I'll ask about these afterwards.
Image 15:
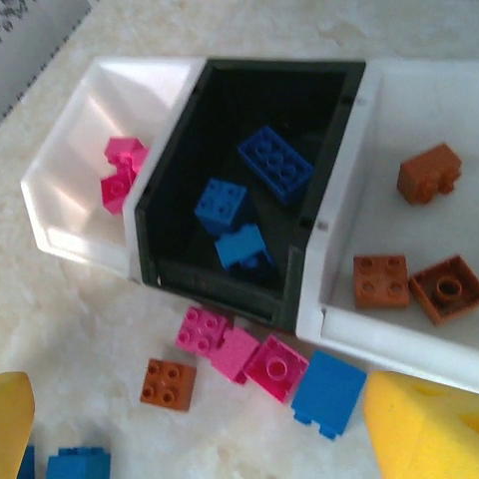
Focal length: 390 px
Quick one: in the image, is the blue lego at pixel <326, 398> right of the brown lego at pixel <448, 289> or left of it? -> Left
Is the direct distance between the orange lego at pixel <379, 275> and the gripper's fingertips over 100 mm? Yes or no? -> Yes
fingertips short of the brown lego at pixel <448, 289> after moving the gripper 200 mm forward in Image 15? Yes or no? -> No
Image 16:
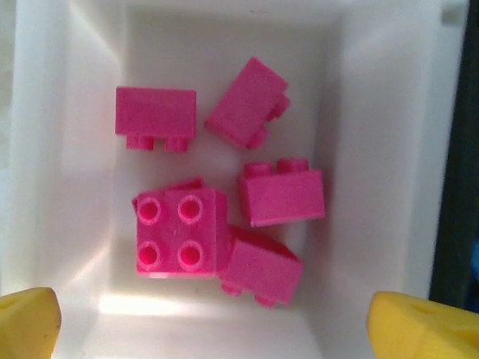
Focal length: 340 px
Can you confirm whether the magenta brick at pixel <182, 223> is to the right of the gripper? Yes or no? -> No
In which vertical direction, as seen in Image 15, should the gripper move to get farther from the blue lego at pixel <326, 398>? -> Up
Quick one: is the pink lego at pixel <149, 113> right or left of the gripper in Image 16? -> Left
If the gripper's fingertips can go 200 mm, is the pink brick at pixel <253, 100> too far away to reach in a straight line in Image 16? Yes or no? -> No
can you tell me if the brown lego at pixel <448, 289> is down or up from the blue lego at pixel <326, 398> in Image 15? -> Up
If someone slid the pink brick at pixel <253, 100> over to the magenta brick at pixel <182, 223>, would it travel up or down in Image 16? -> Down
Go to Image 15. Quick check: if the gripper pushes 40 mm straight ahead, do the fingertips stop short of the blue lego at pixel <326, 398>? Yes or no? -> Yes
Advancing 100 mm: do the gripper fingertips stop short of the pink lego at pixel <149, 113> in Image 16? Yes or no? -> No
